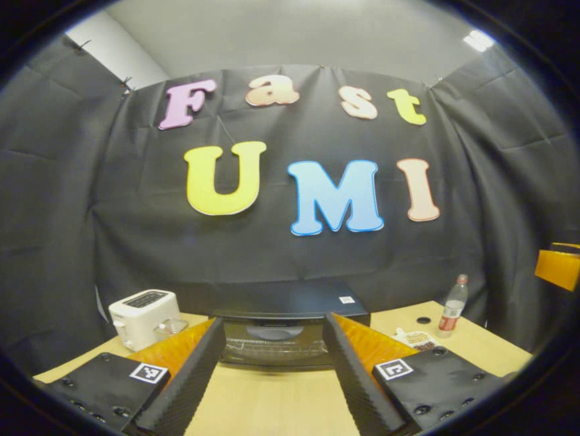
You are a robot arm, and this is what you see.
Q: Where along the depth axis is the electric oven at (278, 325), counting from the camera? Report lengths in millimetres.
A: 396 millimetres or so.
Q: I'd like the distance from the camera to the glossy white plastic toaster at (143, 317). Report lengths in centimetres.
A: 40.8 centimetres.
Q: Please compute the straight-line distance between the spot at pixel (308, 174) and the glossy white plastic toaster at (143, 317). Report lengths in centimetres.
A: Straight line: 79.6 centimetres.
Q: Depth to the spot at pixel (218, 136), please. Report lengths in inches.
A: It's roughly 33.4 inches from the lens.
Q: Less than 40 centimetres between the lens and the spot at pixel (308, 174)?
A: No
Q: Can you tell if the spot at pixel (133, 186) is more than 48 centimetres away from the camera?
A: Yes
